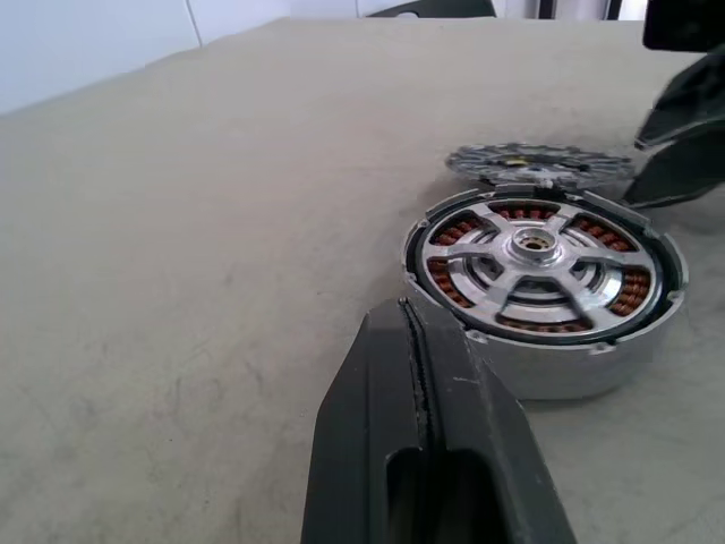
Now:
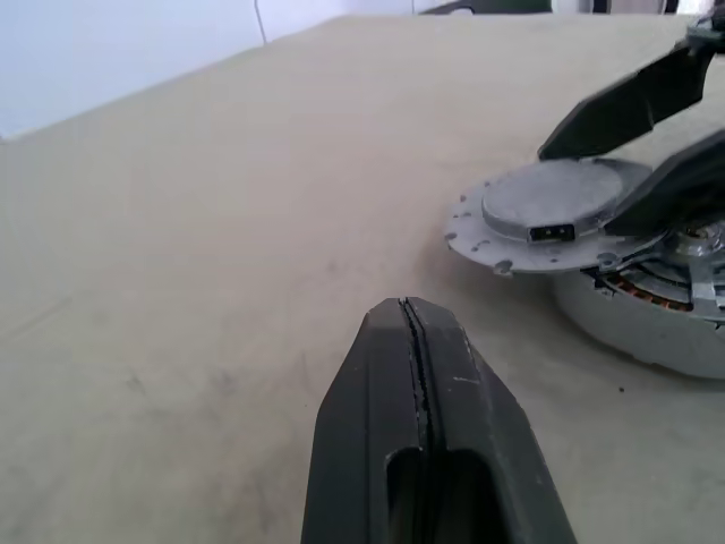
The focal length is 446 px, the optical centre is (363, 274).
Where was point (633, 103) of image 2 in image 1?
moved
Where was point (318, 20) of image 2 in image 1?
[258, 22]
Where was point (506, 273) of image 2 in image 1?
moved
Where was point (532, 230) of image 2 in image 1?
moved
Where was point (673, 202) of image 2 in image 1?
moved
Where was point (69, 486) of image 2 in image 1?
out of view
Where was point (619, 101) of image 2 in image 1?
moved
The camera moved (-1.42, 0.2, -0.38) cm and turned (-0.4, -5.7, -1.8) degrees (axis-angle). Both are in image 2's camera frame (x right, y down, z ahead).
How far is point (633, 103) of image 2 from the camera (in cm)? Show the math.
In image 1: it moved, so can't triangulate
Depth ≈ 20.0 cm
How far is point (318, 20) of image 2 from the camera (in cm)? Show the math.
In image 1: (258, 22)
Lens distortion: small
Corrected for the turn = (258, 22) rotated by (0.4, 5.7, 1.8) degrees = (311, 20)
Shift in x = 311 - 318 = -7 px, too small to triangulate
Depth ≈ 80.6 cm
